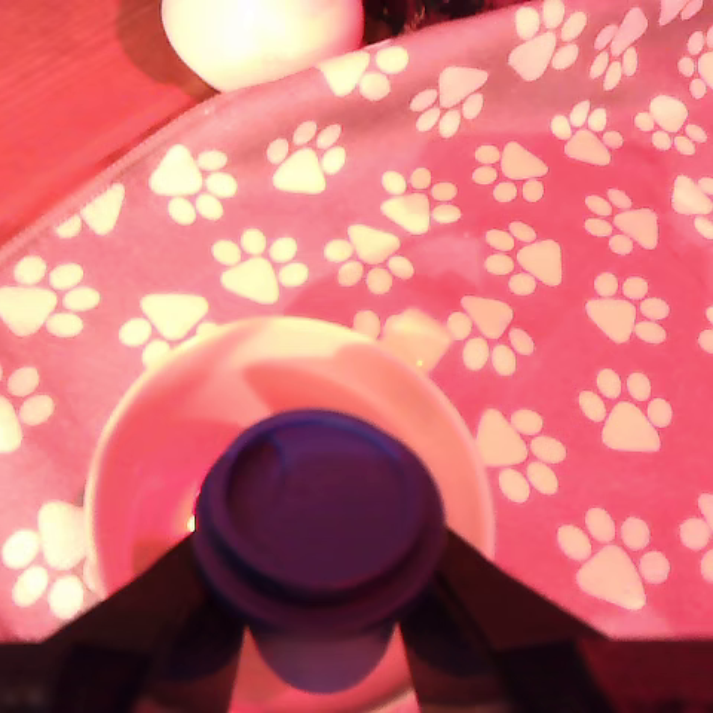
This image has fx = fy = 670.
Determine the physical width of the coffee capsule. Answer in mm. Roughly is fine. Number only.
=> 30
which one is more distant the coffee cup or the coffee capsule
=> coffee cup
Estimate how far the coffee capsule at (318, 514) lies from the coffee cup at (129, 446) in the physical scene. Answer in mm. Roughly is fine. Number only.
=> 67
